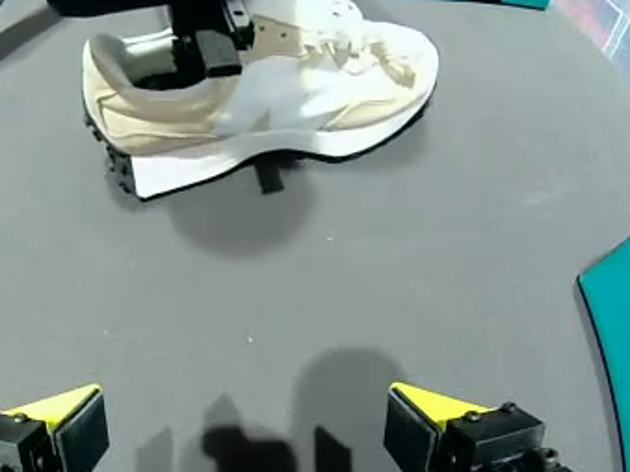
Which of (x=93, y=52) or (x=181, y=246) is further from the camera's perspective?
(x=181, y=246)

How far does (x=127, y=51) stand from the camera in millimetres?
223

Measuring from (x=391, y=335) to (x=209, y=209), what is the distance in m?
0.15

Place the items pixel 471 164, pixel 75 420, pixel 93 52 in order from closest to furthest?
pixel 75 420
pixel 93 52
pixel 471 164

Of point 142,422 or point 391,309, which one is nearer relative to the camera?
point 142,422

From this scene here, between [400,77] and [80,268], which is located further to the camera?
[400,77]

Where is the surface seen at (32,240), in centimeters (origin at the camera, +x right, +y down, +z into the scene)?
(-22.3, 0.2, 25.5)

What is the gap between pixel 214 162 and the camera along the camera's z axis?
0.28 metres

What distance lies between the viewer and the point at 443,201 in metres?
0.30

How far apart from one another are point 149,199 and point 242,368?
146 millimetres

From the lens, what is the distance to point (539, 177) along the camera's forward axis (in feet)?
1.04

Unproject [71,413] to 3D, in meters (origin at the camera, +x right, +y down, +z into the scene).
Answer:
(-0.057, 0.043, 0.075)

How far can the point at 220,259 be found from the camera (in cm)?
26.1

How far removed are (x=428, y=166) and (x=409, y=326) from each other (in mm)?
134

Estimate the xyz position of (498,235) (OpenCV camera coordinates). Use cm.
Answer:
(14.5, -0.2, 28.6)

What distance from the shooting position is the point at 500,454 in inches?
2.65

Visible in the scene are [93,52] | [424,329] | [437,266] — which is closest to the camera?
[93,52]

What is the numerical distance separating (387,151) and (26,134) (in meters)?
0.34

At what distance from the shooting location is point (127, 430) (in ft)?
0.66

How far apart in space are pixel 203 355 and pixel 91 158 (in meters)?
0.20

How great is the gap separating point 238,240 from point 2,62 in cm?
44.8

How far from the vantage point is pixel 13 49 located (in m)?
0.39

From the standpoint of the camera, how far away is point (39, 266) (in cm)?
24.6
